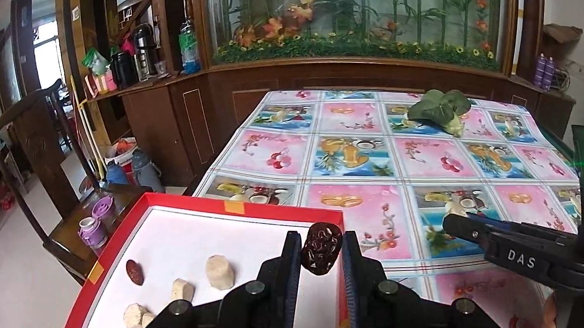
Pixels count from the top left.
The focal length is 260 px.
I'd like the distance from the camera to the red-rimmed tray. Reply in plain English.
Looks like 0.261 m.
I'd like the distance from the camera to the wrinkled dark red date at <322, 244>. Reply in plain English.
Looks like 0.110 m.
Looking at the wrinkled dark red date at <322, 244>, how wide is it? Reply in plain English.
I'd put it at 0.016 m.
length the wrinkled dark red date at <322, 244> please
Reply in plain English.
0.025 m end to end.
